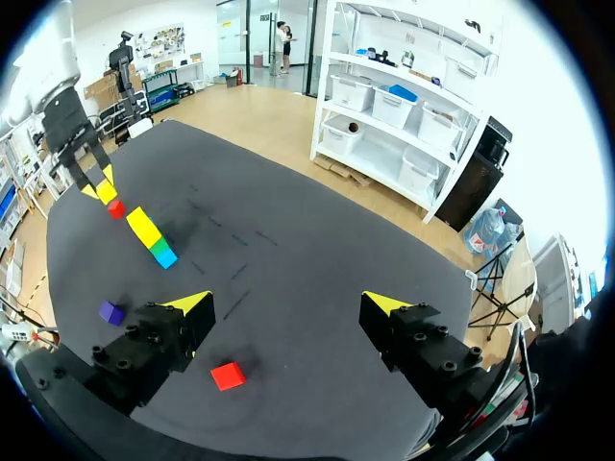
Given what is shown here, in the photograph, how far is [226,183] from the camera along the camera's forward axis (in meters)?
0.426

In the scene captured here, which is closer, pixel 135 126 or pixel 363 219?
pixel 363 219

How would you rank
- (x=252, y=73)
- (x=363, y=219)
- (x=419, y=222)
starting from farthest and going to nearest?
(x=252, y=73) → (x=419, y=222) → (x=363, y=219)

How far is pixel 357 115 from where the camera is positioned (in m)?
1.191

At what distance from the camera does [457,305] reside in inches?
10.44

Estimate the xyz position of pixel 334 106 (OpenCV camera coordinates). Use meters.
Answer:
(0.281, -0.842, 1.253)

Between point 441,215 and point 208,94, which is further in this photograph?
point 208,94

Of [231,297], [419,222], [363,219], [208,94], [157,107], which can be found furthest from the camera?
[208,94]

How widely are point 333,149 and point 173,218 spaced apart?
1.423 m

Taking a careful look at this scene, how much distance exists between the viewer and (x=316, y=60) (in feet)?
7.794

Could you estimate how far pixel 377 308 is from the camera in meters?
0.085

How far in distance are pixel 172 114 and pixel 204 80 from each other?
1.244m

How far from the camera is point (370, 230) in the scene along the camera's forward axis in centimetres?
36.6

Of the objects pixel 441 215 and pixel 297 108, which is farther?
pixel 297 108

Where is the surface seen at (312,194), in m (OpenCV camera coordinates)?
(0.036, -0.062, 0.417)

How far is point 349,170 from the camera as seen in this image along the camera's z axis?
156.1 cm

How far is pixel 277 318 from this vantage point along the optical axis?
0.856 ft

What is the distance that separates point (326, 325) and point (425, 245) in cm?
25.8

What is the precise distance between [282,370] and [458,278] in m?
0.369

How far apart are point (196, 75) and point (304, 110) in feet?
8.099

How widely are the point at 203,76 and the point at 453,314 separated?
4454 mm

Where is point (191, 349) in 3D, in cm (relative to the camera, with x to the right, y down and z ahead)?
(-4.6, 5.5, 6.9)

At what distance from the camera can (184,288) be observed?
0.895 ft
